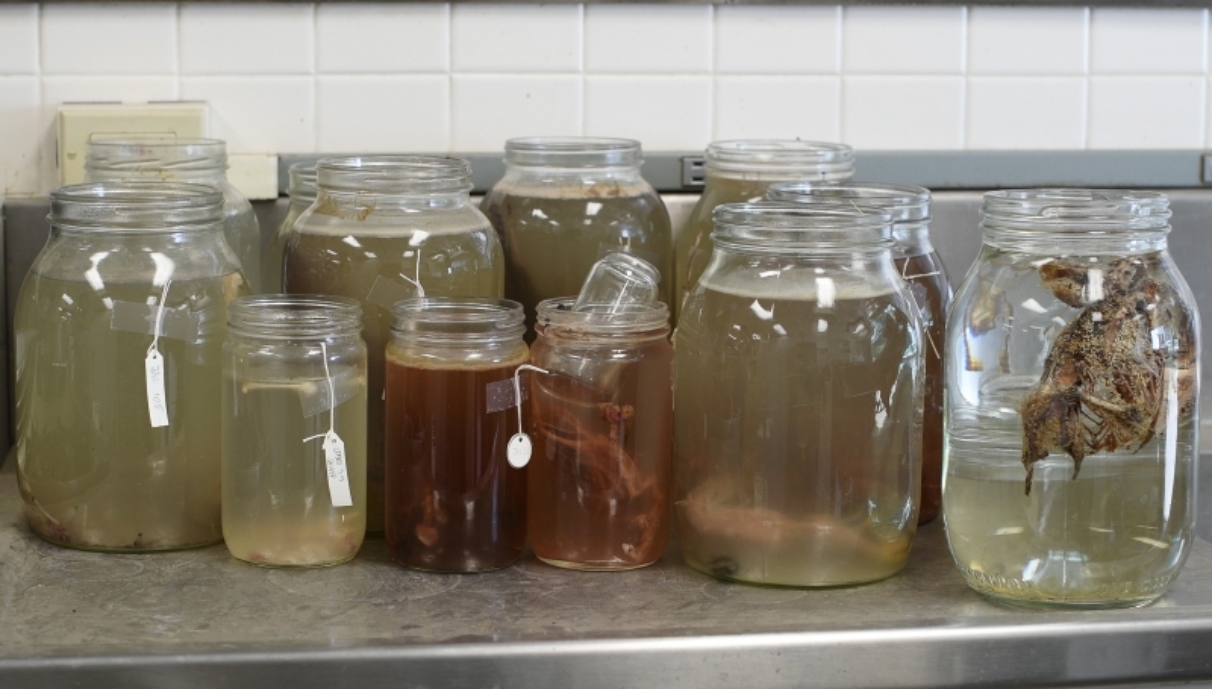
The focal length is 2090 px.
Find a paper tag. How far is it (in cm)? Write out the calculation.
Pixel: (155, 389)
Edges: (152, 350), (159, 427)
Size in the image = sqrt((159 - 152)^2 + (427 - 350)^2) = 77 px
Physical size ≈ 5.0 cm
Depth = focal length * physical size / size in the image = 2090 * 5.0 / 77 = 135.7 cm
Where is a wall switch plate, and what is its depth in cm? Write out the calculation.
Pixel: (121, 124)
Edges: (59, 141), (208, 109)
Size in the image = sqrt((208 - 59)^2 + (141 - 109)^2) = 152 px
Physical size ≈ 11.7 cm
Depth = focal length * physical size / size in the image = 2090 * 11.7 / 152 = 160.9 cm
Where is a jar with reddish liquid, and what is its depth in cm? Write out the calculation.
Pixel: (453, 433)
Edges: (453, 300), (453, 570)
Size in the image = 570 - 300 = 270 px
Physical size ≈ 17.2 cm
Depth = focal length * physical size / size in the image = 2090 * 17.2 / 270 = 133.1 cm
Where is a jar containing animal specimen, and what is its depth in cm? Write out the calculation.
Pixel: (1073, 402)
Edges: (1067, 604), (1076, 190)
Size in the image = sqrt((1076 - 1067)^2 + (604 - 190)^2) = 414 px
Physical size ≈ 25.3 cm
Depth = focal length * physical size / size in the image = 2090 * 25.3 / 414 = 127.7 cm
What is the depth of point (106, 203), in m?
1.35
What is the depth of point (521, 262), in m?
1.49
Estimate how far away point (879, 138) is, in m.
1.73
